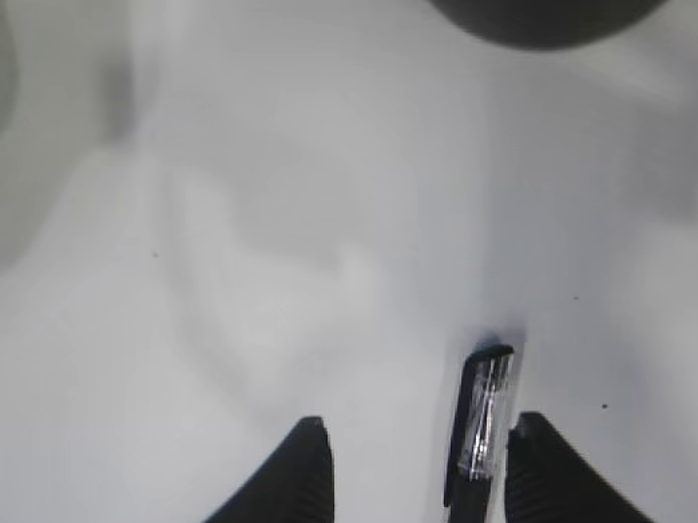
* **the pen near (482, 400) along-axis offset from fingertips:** 49 mm.
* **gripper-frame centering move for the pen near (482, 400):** 19 mm right, then 25 mm down.
